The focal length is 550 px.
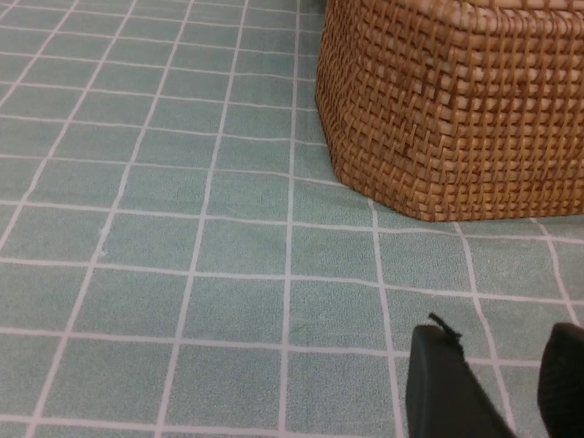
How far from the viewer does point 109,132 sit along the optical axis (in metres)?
0.359

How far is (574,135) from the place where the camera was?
285 mm

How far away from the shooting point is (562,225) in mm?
320

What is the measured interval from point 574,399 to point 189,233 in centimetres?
21.8

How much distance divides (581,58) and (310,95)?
0.648 feet

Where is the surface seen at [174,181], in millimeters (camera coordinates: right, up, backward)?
(-70, 22, -326)

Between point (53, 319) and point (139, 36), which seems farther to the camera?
point (139, 36)

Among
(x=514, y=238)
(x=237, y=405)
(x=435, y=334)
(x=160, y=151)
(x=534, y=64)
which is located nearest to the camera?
(x=435, y=334)

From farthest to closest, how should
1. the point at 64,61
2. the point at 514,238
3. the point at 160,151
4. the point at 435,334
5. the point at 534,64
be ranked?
the point at 64,61 → the point at 160,151 → the point at 514,238 → the point at 534,64 → the point at 435,334

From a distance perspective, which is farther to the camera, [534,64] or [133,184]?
[133,184]

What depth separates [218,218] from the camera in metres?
0.304

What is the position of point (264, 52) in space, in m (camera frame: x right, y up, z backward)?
(-0.023, 0.140, -0.463)

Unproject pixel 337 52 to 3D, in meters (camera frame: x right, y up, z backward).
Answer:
(0.028, 0.100, -0.334)

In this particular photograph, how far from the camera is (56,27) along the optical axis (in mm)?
469

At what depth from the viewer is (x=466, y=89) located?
26.3 cm

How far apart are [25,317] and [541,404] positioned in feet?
0.699

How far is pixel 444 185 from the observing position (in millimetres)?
296

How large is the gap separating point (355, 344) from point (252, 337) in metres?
0.046

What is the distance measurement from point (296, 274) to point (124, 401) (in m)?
0.101

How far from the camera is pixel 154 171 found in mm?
333

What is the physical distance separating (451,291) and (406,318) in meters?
0.031

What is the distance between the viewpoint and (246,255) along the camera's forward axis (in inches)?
11.20
